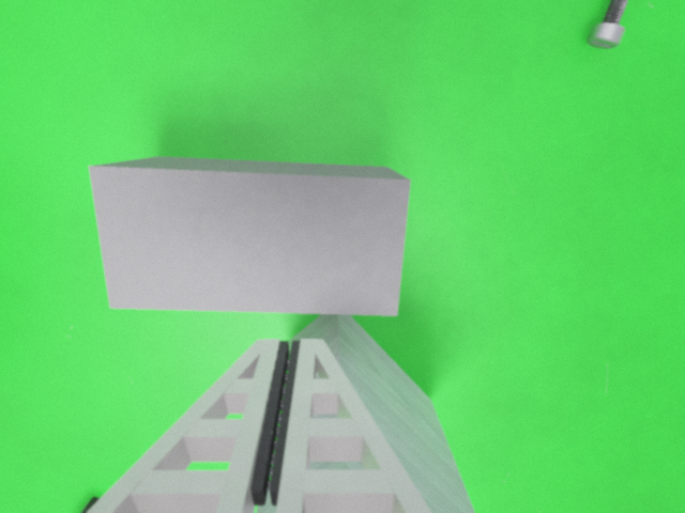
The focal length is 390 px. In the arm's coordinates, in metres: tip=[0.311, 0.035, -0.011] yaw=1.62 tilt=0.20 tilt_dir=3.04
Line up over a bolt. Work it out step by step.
Bolt: pixel (609, 28)
Spot straight below the gripper: (304, 269)
Gap right in the image ≈ 0.112 m
Gap up in the image ≈ 0.080 m
Image right, in the arm's axes = (cos(yaw), sin(yaw)) = (cos(1.62), sin(1.62)) = (-0.049, 0.999)
Image up, in the arm's axes = (-sin(yaw), cos(yaw)) = (-0.999, -0.049)
Move = gap right · image right + gap up · image up = 0.112 · (-0.049, 0.999) + 0.080 · (-0.999, -0.049) = (-0.085, 0.108) m
New position = tip + move = (0.311, 0.035) + (-0.085, 0.108) = (0.226, 0.143) m
Distance to move = √((-0.085)² + 0.108²) = 0.137 m
Lined up already (within 0.02 m)? 0.137 ≥ 0.02, so no
